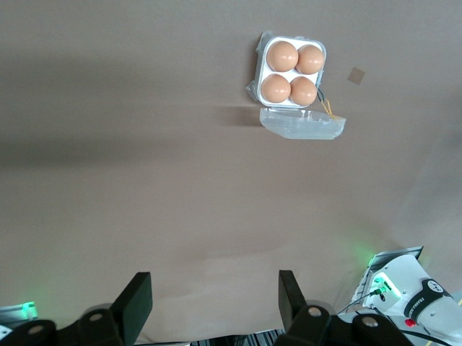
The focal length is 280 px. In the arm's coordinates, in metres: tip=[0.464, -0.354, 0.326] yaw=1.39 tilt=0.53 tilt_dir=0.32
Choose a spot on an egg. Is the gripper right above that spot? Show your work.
Egg: at (283, 54)
Going straight down, the gripper lands at: (168, 111)
Offset right in the image: about 0.163 m
Offset up in the image: about 0.081 m
Image right, in the arm's axes = (cos(yaw), sin(yaw)) = (cos(1.39), sin(1.39)) = (0.180, 0.984)
Image up, in the arm's axes = (-sin(yaw), cos(yaw)) = (-0.984, 0.180)
Move = offset right * image right + offset up * image up = 0.163 * (0.180, 0.984) + 0.081 * (-0.984, 0.180) = (-0.050, 0.175) m
New position = tip + move = (0.464, -0.354) + (-0.050, 0.175) = (0.414, -0.179) m
Length of the move = sqrt((-0.050)^2 + 0.175^2) = 0.182 m
Lined up (within 0.02 m)? 0.182 >= 0.02, so no
